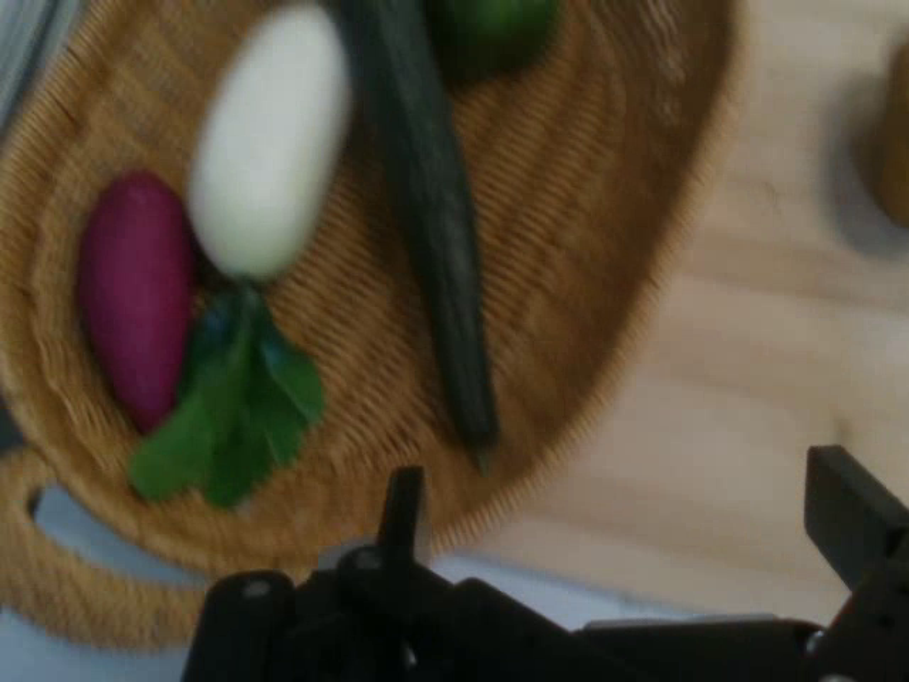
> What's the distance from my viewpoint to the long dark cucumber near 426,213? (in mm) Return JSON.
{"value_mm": 361}
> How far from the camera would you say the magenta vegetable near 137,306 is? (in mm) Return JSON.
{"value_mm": 358}
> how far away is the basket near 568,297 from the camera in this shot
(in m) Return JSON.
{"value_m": 0.386}
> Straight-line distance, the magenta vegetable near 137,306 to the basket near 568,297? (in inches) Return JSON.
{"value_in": 7.3}
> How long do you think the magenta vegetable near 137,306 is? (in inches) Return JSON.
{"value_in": 4.4}
